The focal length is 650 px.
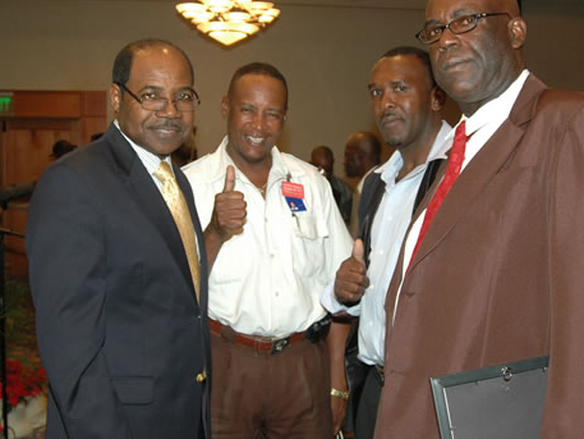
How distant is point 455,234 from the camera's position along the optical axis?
131 cm

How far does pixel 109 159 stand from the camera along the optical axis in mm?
1752

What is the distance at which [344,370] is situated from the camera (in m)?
2.52

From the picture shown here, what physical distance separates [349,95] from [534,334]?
866 centimetres

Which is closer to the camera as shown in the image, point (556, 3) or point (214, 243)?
point (214, 243)

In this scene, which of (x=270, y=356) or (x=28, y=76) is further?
(x=28, y=76)

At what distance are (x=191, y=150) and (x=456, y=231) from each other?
487 centimetres

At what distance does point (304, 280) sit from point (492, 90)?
3.98 feet

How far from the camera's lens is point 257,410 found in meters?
2.40

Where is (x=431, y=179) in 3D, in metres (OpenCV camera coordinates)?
(0.44, -0.13, 2.06)

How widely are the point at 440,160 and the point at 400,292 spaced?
81 cm

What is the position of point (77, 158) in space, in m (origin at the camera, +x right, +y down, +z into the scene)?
(-0.54, -0.16, 1.68)

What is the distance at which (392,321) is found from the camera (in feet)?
4.95

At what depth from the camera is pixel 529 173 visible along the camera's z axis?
1227 mm

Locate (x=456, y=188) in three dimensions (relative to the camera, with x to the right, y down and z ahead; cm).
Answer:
(34, -6, 133)

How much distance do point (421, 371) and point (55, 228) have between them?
90cm

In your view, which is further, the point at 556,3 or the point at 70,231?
the point at 556,3

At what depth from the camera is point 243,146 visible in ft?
8.30

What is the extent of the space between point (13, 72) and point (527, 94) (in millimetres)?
9276

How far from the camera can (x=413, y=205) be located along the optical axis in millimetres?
2130

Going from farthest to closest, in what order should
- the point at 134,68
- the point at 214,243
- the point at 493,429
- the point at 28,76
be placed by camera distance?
1. the point at 28,76
2. the point at 214,243
3. the point at 134,68
4. the point at 493,429

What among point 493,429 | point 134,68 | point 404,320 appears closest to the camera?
point 493,429

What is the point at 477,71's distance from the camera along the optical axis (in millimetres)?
1476
